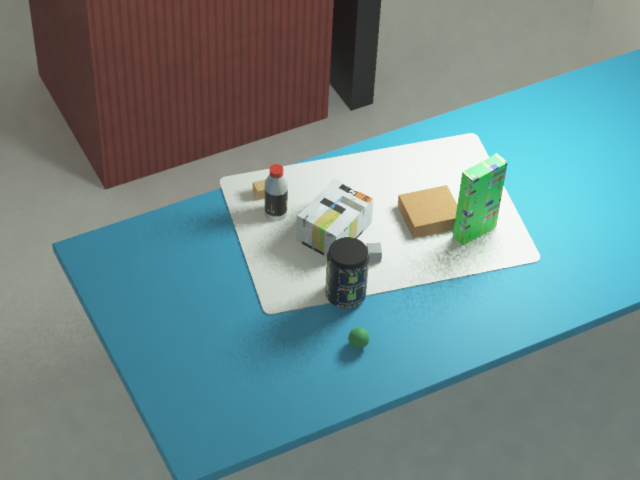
* **the box at [428, 210] depth value:** 3.17 meters
* **direct distance the ball at [358, 338]–the box at [428, 210]:** 0.39 meters
* **the spot at [558, 340] depth estimate:** 3.01 meters
* **the ball at [358, 338] depth value:** 2.93 meters
* **camera-to-bottle at [276, 194] distance:** 3.12 meters
* **the spot at [298, 223] z distance from camera:** 3.10 meters
